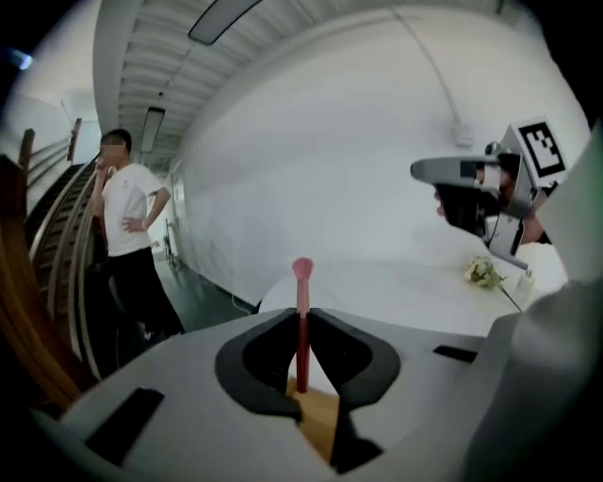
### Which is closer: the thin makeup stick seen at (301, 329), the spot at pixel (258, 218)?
the thin makeup stick seen at (301, 329)

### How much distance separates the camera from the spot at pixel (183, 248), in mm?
~2504mm

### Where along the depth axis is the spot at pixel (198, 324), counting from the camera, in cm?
~116.8cm

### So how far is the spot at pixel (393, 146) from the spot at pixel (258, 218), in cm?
~92.9cm

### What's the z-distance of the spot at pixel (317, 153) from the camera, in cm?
~69.1cm

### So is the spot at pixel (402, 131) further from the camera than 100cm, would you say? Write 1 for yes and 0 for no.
0

